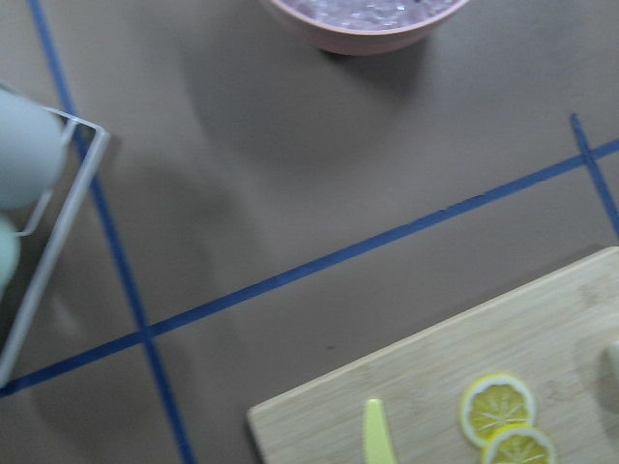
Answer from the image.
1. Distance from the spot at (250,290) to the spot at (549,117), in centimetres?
approx 29.7 cm
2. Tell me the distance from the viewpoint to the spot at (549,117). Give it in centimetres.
Its depth is about 38.9 cm.
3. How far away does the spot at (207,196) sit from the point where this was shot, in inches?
Around 14.8 in.
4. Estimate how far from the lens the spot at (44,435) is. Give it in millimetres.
It's about 354 mm away.
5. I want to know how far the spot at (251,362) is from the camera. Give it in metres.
It's about 0.364 m away.
